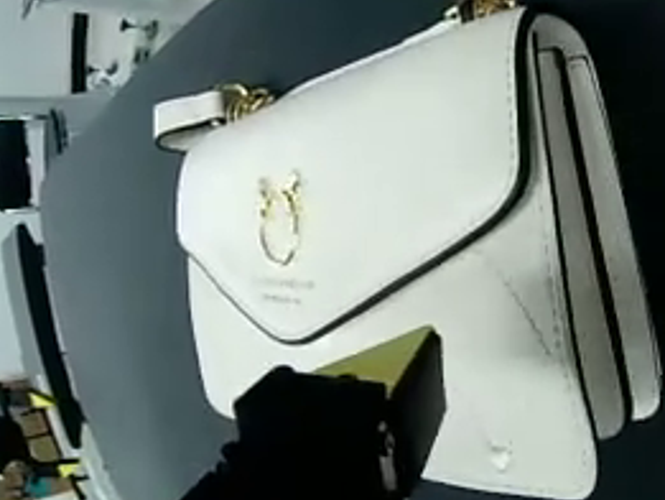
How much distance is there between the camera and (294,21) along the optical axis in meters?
0.267

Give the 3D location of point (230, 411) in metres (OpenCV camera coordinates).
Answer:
(-0.053, 0.076, 0.246)

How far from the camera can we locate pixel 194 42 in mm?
359

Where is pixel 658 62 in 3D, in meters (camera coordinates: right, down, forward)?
(0.097, -0.056, 0.134)

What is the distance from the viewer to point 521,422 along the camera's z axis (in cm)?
12.6

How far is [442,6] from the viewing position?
19.3 cm

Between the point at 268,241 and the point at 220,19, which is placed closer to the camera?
the point at 268,241

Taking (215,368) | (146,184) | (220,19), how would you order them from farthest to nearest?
(146,184), (220,19), (215,368)

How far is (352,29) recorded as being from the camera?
233 mm

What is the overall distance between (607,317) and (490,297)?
0.102 ft

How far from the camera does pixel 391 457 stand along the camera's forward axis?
3.33 inches

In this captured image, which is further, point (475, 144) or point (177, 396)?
point (177, 396)

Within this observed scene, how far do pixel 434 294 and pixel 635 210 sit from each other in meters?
0.072

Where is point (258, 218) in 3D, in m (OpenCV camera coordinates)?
(-0.027, -0.010, 0.193)

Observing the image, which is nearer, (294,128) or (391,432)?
(391,432)

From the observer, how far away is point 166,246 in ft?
1.425

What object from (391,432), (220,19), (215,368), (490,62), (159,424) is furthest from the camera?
(159,424)

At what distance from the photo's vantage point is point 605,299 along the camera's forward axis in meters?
0.123

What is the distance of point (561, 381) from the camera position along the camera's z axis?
0.379 ft

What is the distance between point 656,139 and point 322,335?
12.3 cm

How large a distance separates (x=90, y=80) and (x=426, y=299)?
3.236 m

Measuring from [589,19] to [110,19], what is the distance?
3.102 metres
